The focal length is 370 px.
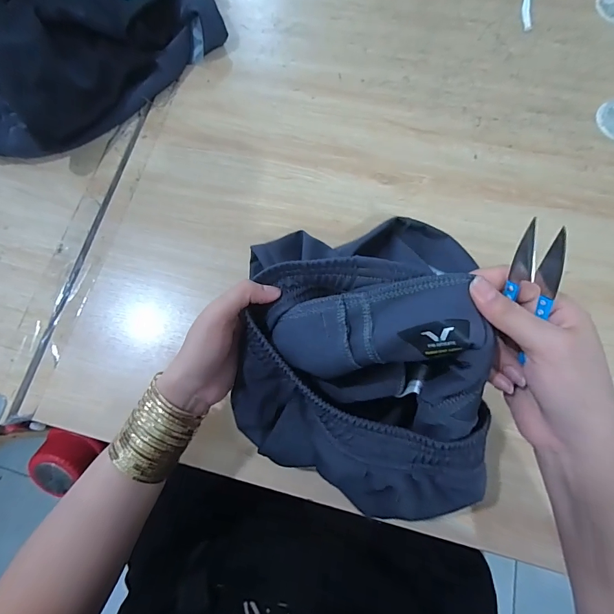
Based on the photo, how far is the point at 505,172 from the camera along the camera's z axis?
0.44 m

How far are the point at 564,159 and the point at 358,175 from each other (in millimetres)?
249

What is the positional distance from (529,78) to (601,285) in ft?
0.92

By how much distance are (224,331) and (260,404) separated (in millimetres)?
75

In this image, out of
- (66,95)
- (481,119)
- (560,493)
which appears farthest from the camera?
(481,119)

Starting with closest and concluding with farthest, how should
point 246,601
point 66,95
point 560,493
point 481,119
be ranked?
1. point 560,493
2. point 246,601
3. point 66,95
4. point 481,119

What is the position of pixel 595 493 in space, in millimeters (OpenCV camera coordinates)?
(161, 103, 228)

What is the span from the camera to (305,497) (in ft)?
1.18

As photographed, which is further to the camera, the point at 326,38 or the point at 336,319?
the point at 326,38

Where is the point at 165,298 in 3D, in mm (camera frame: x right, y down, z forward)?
(-161, -12, 401)

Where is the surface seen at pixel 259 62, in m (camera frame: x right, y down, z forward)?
(-0.068, -0.342, 0.474)

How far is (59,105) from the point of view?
38.4 centimetres

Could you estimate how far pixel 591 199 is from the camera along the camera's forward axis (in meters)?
0.43

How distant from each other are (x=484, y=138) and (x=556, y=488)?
38.5cm

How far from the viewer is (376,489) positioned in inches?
11.21

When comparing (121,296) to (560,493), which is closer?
(560,493)

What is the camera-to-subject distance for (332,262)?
0.26 m

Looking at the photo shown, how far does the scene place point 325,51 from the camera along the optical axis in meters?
0.47

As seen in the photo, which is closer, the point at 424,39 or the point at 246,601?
the point at 246,601

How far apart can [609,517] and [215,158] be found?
1.535 ft

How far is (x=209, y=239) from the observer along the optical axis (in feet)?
1.37

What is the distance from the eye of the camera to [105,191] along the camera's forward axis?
42.3 centimetres

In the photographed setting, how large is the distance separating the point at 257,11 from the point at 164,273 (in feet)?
1.36
